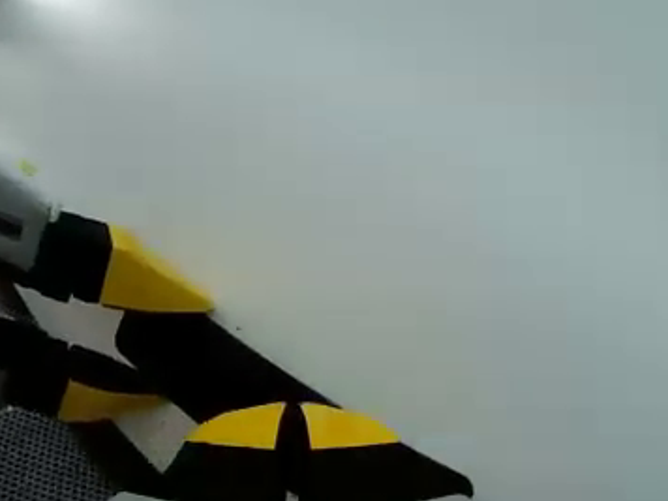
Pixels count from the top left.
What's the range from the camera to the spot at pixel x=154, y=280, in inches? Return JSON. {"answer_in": 4.8}
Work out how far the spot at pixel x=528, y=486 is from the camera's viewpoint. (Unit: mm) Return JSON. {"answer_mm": 117}
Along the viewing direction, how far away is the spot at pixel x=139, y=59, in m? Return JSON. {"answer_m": 0.196}
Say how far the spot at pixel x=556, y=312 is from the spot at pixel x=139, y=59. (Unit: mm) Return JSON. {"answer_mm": 248}
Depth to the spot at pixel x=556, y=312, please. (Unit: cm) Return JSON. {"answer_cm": 12.7}
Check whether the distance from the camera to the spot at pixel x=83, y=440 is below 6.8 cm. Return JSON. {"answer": false}
